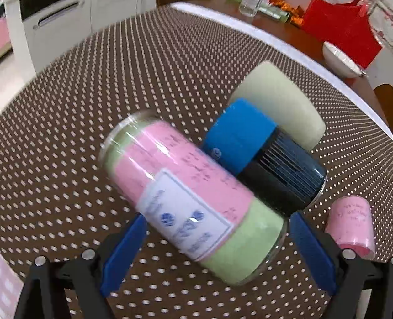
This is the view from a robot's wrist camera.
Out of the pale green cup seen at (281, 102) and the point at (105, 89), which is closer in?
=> I'd say the pale green cup seen at (281, 102).
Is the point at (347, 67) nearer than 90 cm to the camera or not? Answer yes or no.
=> Yes.
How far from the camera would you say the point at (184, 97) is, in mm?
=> Looks like 229 mm.
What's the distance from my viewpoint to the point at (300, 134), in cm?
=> About 15.1 cm from the camera.
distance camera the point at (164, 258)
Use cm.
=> Maybe 14.0 cm.
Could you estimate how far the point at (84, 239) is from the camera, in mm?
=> I'd say 133 mm.
